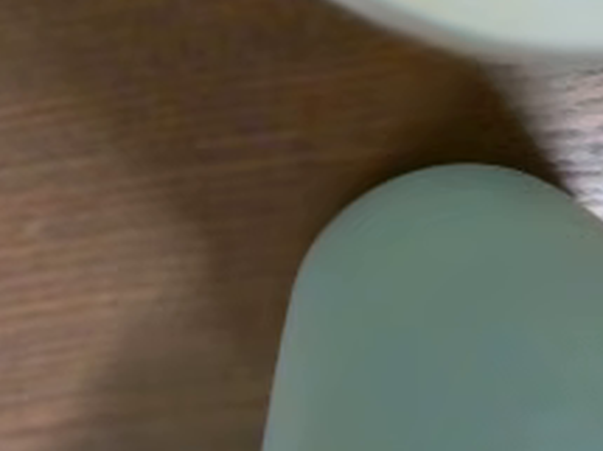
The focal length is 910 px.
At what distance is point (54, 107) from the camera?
148mm

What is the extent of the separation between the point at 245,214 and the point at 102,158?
0.026 m

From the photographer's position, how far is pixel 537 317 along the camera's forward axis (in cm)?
10.1

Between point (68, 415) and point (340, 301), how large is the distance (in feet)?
0.243

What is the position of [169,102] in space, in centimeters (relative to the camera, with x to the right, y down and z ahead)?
(-2.2, -2.0, 14.9)

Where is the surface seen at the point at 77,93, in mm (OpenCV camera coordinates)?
(-37, -22, 147)

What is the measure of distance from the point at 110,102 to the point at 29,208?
0.080ft

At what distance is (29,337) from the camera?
167mm

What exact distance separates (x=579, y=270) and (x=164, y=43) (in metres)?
0.072

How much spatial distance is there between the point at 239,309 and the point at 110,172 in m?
0.034

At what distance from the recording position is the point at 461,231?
0.419ft

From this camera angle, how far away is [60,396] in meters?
0.173

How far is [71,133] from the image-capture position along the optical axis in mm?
150

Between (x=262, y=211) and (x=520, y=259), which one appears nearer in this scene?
(x=520, y=259)

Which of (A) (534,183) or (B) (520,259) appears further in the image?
(A) (534,183)

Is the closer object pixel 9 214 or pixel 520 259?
pixel 520 259

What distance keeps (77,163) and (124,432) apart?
0.055 metres

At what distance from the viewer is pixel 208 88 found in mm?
148

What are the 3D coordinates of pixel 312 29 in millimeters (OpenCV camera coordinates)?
(2, -32, 144)

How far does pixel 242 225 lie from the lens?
0.159 metres

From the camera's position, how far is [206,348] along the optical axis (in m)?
0.170
